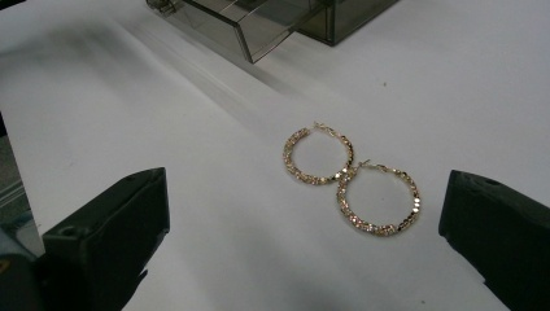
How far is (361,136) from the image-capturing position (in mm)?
177

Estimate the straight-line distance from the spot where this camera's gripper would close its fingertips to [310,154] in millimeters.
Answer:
64

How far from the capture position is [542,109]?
0.165m

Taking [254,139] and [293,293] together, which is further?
[254,139]

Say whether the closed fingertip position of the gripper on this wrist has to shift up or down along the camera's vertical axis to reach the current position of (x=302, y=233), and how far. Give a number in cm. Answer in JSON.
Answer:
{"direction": "down", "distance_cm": 3.4}

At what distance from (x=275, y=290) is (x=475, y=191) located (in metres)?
0.094

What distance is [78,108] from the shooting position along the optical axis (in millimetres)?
247

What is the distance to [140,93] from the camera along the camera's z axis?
24.3cm

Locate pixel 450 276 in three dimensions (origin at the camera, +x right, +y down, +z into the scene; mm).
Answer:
(77, 53, 123)

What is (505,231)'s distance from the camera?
2.73 inches

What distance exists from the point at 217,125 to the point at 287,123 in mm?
51

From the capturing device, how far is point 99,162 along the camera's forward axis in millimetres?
202

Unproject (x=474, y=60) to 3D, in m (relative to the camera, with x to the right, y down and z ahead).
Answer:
(0.143, -0.068, 0.200)

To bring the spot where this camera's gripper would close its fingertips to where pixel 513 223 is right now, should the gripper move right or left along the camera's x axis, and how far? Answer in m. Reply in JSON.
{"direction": "right", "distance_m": 0.048}

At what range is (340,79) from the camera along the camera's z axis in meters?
0.211

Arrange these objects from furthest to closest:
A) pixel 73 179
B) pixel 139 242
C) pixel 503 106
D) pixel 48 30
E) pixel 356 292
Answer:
pixel 48 30 → pixel 73 179 → pixel 503 106 → pixel 356 292 → pixel 139 242

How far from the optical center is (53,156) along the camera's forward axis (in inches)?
8.45

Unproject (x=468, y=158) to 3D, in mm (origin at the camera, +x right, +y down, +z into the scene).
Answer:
(107, 2, 155)

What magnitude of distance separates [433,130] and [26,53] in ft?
1.414

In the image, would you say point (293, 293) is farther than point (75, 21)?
No

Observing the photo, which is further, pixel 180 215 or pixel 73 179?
pixel 73 179

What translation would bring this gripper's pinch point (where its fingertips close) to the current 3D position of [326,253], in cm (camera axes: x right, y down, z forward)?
(1.6, 4.1, 2.6)

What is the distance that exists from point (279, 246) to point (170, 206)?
7.2 centimetres

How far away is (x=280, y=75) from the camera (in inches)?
8.87

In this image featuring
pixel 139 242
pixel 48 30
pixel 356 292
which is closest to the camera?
pixel 139 242

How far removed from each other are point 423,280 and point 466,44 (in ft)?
0.600

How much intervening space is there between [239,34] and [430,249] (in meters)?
0.158
